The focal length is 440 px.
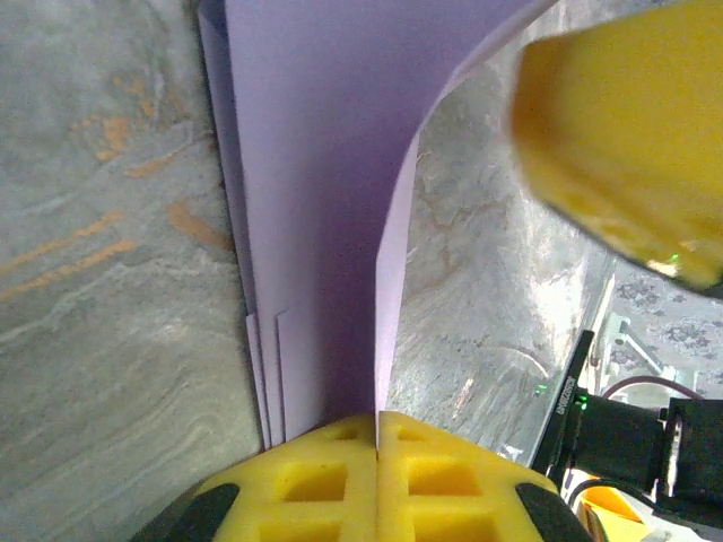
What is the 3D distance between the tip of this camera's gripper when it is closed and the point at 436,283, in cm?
5.0

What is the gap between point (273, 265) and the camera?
7.0cm

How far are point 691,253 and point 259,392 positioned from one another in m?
0.078

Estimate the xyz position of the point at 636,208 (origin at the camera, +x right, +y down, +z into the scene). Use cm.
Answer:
(4.2, -1.0, 6.9)

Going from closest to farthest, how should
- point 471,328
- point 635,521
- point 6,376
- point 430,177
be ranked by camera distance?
1. point 6,376
2. point 430,177
3. point 471,328
4. point 635,521

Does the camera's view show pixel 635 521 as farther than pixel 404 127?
Yes

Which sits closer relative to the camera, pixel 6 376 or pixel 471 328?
pixel 6 376

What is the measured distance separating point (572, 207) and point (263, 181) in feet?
0.200

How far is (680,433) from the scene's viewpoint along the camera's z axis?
0.303m

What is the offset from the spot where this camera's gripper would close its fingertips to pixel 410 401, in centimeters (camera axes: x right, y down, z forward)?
(1.1, 0.1, 3.1)

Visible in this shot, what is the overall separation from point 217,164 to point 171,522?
5.2cm

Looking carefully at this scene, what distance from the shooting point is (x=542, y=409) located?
0.302m

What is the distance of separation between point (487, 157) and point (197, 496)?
0.126 meters

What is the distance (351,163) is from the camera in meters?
0.075

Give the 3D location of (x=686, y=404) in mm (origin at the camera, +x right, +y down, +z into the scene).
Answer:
(227, 95, 311)

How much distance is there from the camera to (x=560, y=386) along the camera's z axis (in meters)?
0.355

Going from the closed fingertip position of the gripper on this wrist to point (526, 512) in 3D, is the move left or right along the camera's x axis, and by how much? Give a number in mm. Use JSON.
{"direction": "right", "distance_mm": 19}

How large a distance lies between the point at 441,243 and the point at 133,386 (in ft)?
0.291

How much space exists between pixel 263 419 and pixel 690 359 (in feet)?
2.235

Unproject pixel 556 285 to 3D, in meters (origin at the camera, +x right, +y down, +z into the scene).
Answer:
(0.118, 0.008, 0.275)

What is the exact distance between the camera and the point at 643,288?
59.0 cm

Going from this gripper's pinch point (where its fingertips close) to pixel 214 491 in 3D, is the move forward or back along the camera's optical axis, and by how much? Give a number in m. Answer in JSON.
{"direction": "back", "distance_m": 0.031}

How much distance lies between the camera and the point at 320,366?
0.082 m

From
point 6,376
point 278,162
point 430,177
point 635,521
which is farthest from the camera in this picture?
point 635,521

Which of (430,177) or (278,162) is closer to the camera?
(278,162)

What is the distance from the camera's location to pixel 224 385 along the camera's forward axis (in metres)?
0.068

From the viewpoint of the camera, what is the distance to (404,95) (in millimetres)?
78
